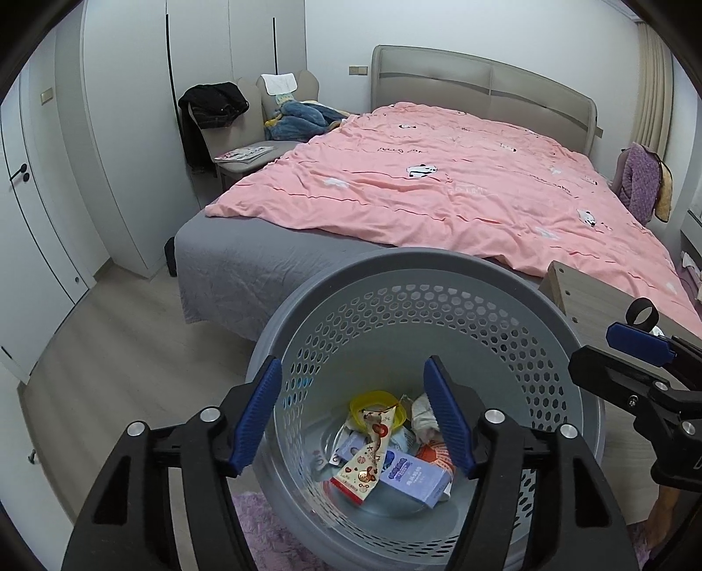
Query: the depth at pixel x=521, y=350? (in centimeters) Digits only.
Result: 23.1
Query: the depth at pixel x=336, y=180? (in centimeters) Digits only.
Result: 64.1
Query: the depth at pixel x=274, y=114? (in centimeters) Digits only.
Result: 129.9
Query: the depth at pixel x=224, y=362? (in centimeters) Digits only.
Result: 87.6
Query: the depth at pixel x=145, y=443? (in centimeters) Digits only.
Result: 5.3
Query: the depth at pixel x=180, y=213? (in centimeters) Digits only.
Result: 126.4
